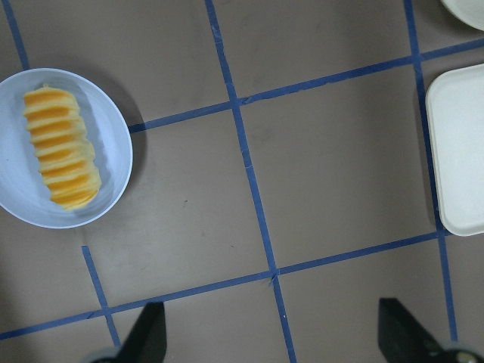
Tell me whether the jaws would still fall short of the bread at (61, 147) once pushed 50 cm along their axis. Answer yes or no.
no
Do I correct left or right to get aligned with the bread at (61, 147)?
left
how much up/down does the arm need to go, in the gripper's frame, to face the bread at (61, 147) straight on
6.9 cm up
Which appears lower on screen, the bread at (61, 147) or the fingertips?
the fingertips
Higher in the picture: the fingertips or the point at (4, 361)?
the fingertips
